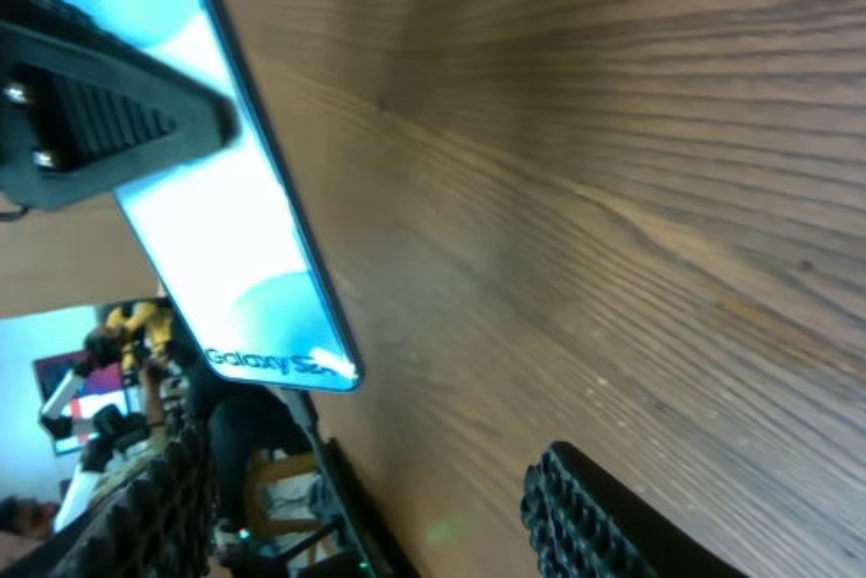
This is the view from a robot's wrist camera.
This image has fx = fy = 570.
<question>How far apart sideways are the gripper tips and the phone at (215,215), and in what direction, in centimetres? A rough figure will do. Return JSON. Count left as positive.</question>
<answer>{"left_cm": 6}</answer>
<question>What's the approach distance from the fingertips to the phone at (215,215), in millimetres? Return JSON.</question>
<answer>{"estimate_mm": 106}</answer>
